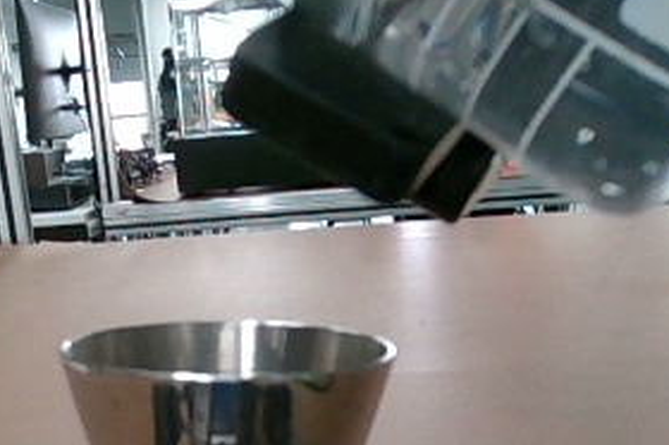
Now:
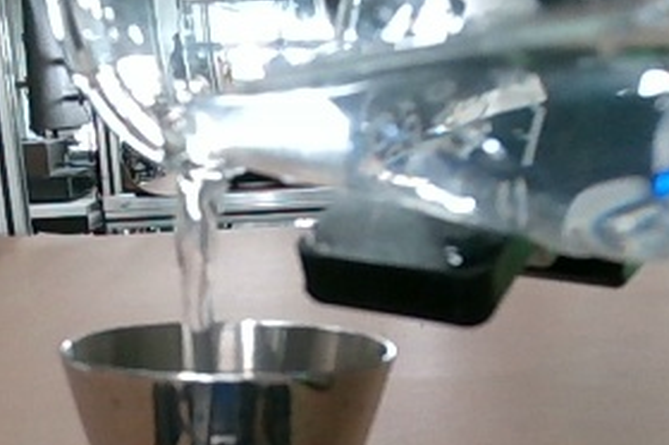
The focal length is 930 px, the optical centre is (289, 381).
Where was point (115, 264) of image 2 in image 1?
[117, 270]
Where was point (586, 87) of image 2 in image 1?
moved
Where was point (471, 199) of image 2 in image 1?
moved
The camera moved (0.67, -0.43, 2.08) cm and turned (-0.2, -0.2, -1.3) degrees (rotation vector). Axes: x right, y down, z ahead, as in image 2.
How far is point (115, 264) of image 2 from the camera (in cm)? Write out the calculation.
Same point in image 1: (117, 270)
Lens distortion: small
With the camera's turn undone = (117, 270) rotated by (0.2, 0.2, 1.3) degrees = (123, 263)
Parallax in x = 123 − 115 = 8 px, too small to triangulate
Depth by eye ≈ 110.4 cm
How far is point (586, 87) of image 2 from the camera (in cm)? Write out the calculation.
Same point in image 1: it moved, so can't triangulate
Depth by eye ≈ 11.4 cm
